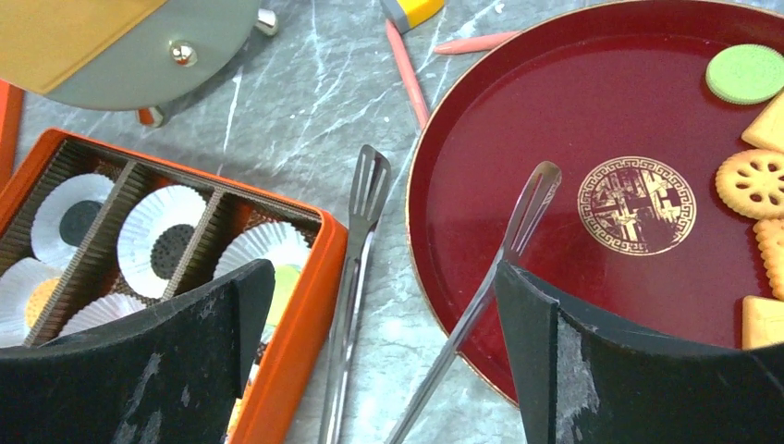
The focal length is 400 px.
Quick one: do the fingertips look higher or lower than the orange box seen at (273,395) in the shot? Higher
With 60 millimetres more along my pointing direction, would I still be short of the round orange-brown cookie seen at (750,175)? Yes
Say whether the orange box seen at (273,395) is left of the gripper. Yes
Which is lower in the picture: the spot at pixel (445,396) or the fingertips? The spot at pixel (445,396)
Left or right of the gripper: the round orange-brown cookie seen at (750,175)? right
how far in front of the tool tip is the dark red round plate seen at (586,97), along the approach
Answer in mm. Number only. 181
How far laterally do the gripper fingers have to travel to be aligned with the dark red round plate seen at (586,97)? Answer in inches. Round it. right by 6
